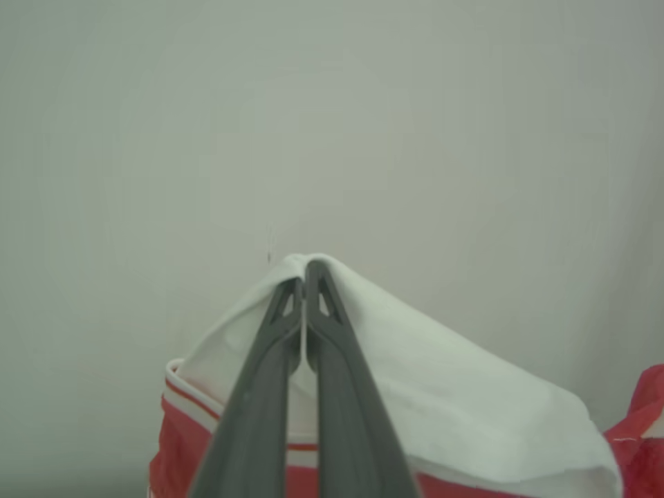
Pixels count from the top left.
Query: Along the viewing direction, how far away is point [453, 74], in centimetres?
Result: 39.2 centimetres
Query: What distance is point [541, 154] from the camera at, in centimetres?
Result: 46.6 centimetres
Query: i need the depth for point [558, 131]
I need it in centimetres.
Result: 46.8 centimetres
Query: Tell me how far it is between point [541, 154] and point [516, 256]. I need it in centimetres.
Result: 14.1 centimetres
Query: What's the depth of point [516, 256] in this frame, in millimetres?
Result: 496 millimetres
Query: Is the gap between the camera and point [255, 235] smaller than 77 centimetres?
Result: yes
